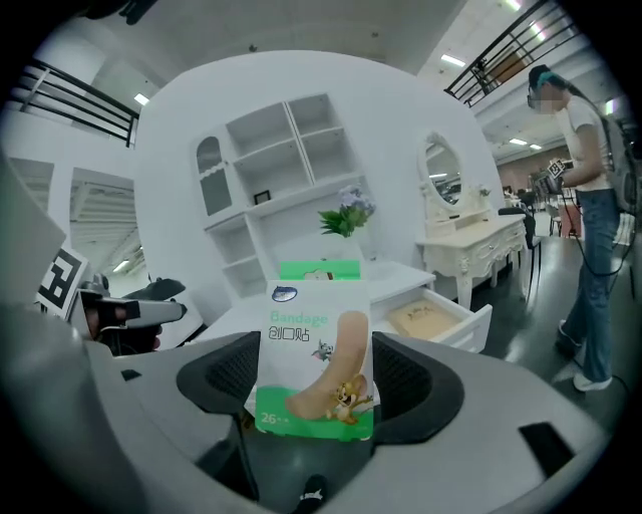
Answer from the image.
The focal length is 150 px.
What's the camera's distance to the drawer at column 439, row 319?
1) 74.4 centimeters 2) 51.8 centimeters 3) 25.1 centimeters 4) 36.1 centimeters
4
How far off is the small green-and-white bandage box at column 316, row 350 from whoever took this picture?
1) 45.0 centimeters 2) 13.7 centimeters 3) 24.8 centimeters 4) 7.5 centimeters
4
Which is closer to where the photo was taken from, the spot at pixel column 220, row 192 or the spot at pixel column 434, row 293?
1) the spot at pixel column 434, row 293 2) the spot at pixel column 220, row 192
1
